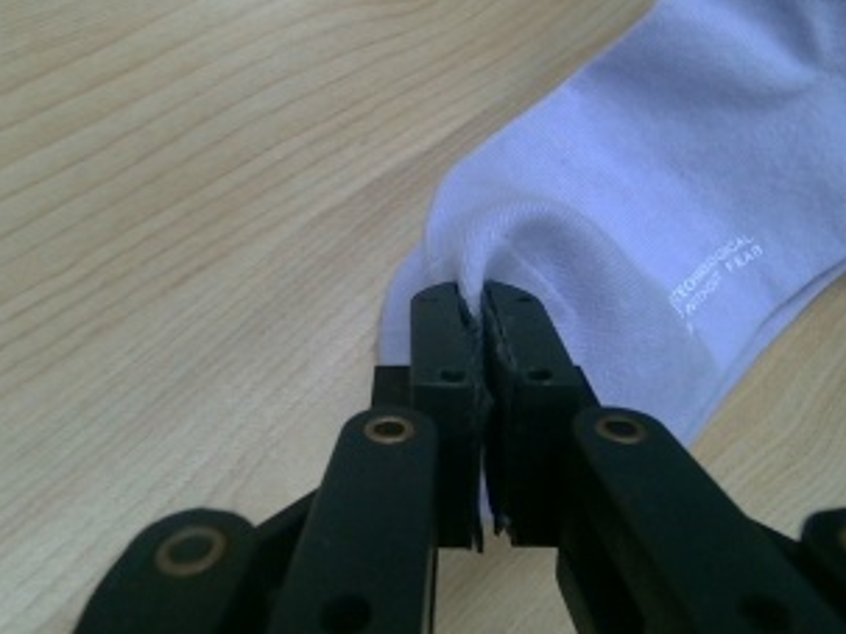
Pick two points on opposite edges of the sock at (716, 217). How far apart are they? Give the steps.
True size ≈ 9.2 cm
Edge pixels: (584, 67), (798, 311)
Size in the image = √((798 − 584)² + (311 − 67)²) = 325 px
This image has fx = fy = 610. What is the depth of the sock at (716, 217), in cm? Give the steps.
Distance from the camera = focal length × true size ÷ size in the image = 610 × 9.2 ÷ 325 = 17.3 cm
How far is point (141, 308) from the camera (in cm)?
14.6
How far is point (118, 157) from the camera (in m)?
0.161
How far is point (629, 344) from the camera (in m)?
0.128
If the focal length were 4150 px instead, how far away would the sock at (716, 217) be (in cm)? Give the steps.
Distance from the camera = focal length × true size ÷ size in the image = 4150 × 9.2 ÷ 325 = 117.5 cm
